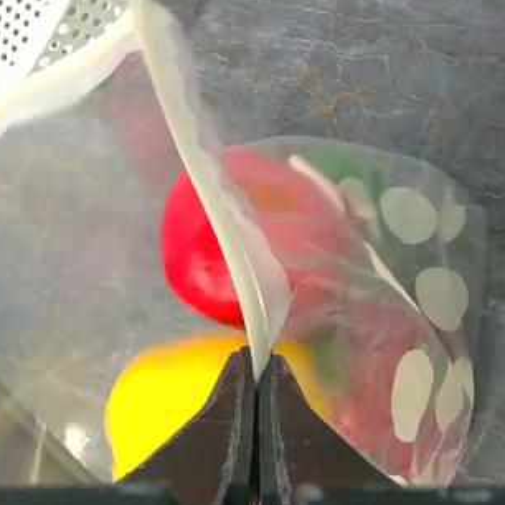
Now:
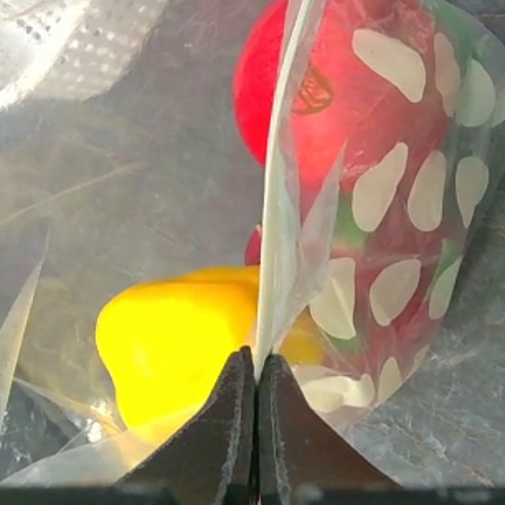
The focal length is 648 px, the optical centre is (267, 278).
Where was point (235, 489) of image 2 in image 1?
on the gripper
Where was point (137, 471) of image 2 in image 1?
on the gripper
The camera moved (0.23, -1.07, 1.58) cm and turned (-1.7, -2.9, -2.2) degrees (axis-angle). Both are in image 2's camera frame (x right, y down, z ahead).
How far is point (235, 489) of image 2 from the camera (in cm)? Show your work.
Match in image 1: it moves with the camera, so can't triangulate
Estimated depth ≈ 7.7 cm
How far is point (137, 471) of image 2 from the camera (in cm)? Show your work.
Match in image 1: it moves with the camera, so can't triangulate
Estimated depth ≈ 8.4 cm
